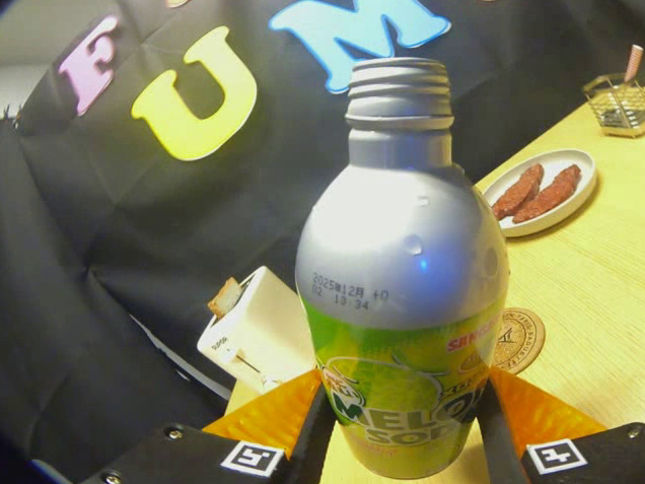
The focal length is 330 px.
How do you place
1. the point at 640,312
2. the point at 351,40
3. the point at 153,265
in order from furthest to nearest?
1. the point at 153,265
2. the point at 351,40
3. the point at 640,312

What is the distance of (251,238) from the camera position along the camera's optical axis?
2.407 ft

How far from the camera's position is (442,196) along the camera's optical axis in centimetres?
7.4

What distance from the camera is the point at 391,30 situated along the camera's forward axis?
57.2cm

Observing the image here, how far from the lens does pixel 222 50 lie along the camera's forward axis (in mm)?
614

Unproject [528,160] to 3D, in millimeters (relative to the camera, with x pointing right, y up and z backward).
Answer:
(349, 166, -479)

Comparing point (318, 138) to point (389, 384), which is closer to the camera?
point (389, 384)

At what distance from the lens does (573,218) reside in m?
0.314

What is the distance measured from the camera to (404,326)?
0.074 m

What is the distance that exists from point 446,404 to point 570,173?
0.444 meters

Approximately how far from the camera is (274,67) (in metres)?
0.618

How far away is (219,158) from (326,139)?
0.237m

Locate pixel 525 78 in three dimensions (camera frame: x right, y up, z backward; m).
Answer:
(0.439, 0.443, -0.572)

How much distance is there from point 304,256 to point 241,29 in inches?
30.58

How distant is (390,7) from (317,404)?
80.6 cm

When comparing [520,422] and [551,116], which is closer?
[520,422]

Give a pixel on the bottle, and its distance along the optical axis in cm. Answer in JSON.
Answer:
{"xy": [403, 266], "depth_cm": 7.1}

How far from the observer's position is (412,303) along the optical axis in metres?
0.072
